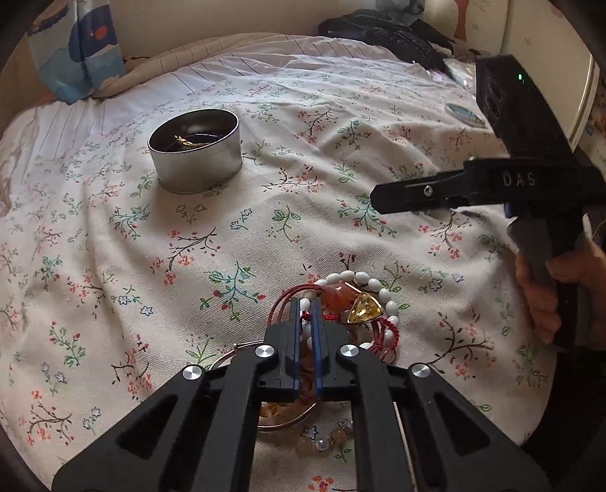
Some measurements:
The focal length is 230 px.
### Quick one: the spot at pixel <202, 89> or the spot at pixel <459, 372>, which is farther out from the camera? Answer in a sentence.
Of the spot at pixel <459, 372> and the spot at pixel <202, 89>, the camera is farther from the spot at pixel <202, 89>.

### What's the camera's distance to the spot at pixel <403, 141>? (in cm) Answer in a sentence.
The spot at pixel <403, 141> lies at roughly 22.8 cm from the camera.

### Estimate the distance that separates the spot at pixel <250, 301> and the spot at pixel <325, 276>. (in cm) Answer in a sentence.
The straight-line distance between the spot at pixel <250, 301> and the spot at pixel <325, 276> is 5.2 cm.

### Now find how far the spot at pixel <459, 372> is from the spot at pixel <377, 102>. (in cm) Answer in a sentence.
The spot at pixel <459, 372> lies at a distance from the spot at pixel <377, 102> of about 38.1 cm.

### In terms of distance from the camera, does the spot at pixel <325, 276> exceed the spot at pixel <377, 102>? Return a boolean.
false

